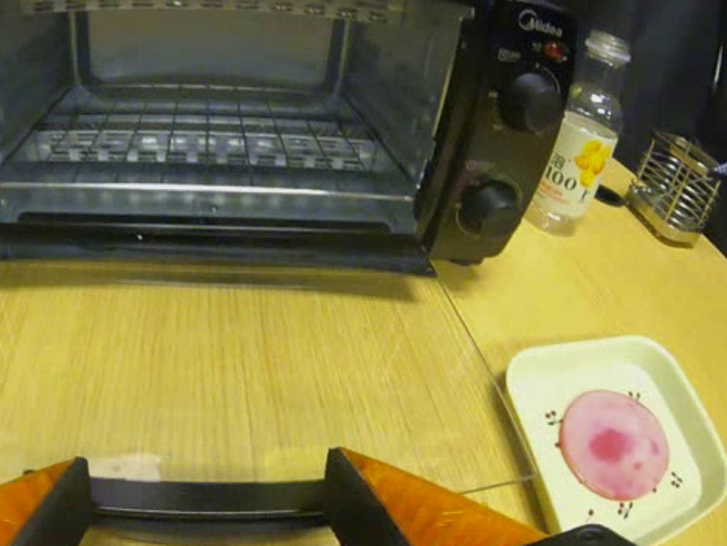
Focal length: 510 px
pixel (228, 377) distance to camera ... 8.5in.
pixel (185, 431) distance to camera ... 7.3in.
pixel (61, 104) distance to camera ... 12.5in.
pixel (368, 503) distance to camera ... 4.7in.
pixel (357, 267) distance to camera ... 11.2in.
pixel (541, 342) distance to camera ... 11.2in.
